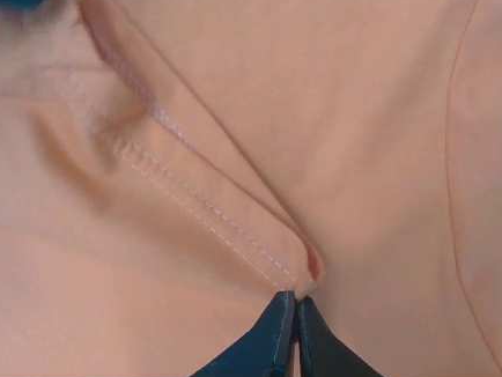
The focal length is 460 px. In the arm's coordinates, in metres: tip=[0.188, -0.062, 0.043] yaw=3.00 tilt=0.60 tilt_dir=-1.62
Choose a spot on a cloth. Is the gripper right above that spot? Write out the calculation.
Cloth: at (429, 150)
Going straight down, the gripper lands at: (299, 276)
Error right in the picture: about 0.046 m
Error up in the picture: about 0.047 m
Picture right, in the arm's axes = (cos(yaw), sin(yaw)) = (cos(3.00), sin(3.00)) = (-0.990, 0.141)
Picture up, in the arm's axes = (-sin(yaw), cos(yaw)) = (-0.141, -0.990)
Move = error right * picture right + error up * picture up = 0.046 * (-0.990, 0.141) + 0.047 * (-0.141, -0.990) = (-0.052, -0.040) m
Target = tip + move = (0.188, -0.062) + (-0.052, -0.040) = (0.136, -0.102) m
Distance to move = sqrt((-0.052)^2 + (-0.040)^2) = 0.066 m
Lined up (within 0.02 m)? 0.066 >= 0.02, so no
